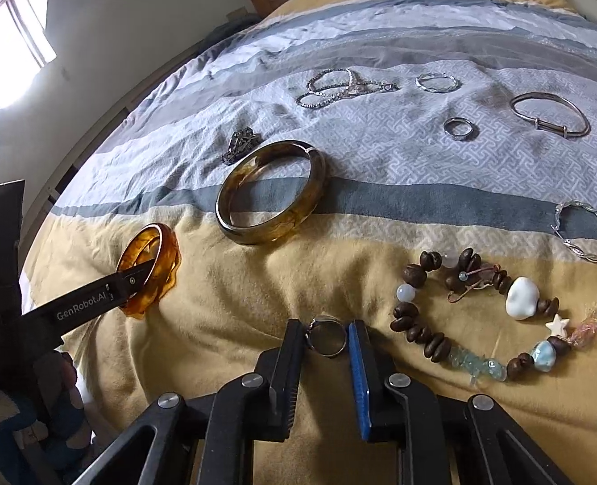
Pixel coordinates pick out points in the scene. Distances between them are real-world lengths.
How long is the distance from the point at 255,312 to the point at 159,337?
67mm

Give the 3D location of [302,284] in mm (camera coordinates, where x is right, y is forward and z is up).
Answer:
(2, 121, -19)

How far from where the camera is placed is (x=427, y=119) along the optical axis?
0.529ft

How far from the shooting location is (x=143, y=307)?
15.7 centimetres

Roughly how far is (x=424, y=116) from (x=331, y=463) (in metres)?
0.205

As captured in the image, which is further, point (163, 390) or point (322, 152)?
point (322, 152)

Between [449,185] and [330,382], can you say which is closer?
[330,382]

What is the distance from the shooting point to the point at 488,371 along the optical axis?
0.234 ft

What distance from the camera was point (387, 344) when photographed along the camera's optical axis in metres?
0.093

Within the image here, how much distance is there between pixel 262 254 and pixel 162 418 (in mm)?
98

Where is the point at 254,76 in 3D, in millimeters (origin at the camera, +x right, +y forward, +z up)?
(-76, 378, 264)

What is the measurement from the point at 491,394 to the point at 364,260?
0.076 meters

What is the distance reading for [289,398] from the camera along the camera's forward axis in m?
0.068

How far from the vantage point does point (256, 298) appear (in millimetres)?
125

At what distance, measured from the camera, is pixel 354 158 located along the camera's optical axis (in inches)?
6.34

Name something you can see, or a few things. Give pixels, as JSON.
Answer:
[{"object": "brown bangle", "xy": [271, 190]}, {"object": "chain necklace", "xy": [342, 86]}, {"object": "beaded bracelet", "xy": [475, 311]}, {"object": "small ring", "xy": [326, 337]}]

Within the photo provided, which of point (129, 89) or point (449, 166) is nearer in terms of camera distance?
point (449, 166)

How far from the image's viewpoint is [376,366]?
79 millimetres
